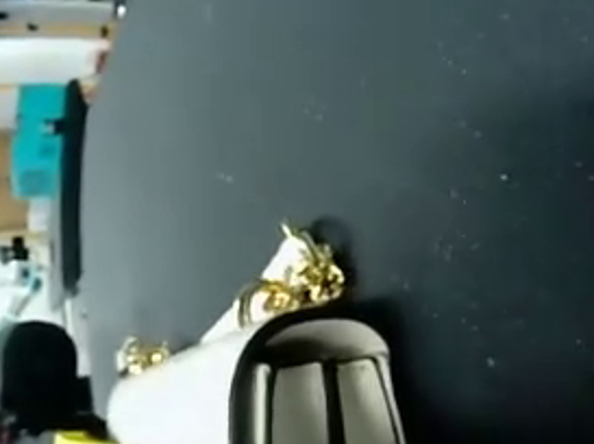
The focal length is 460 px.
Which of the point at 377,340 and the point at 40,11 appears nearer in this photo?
the point at 377,340

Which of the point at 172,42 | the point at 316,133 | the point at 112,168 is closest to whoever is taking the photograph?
the point at 316,133

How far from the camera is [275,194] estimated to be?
0.181 m

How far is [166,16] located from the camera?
34.1 centimetres

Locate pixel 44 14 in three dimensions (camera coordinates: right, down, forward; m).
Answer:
(-1.803, -1.658, 2.831)

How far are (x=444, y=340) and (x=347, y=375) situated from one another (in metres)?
0.027

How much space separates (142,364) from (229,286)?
0.074 meters

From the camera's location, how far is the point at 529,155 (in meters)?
0.091

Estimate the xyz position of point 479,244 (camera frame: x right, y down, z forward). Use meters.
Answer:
(0.042, 0.004, 0.101)

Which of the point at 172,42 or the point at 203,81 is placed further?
the point at 172,42

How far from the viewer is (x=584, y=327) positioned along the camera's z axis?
76 millimetres

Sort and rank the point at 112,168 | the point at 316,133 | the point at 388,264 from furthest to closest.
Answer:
the point at 112,168 → the point at 316,133 → the point at 388,264

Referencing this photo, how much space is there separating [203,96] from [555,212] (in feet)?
0.687

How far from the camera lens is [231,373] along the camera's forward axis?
103 mm

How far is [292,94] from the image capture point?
0.173 meters

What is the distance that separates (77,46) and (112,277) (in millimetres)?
3343

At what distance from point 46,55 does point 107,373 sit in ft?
11.073

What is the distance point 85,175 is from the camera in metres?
0.718

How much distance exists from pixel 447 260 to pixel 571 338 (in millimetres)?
37

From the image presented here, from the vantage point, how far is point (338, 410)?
105mm

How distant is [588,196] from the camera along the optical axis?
0.257 feet

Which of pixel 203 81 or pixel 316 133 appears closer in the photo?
pixel 316 133

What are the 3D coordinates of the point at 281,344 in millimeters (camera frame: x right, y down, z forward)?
(-4, 30, 109)
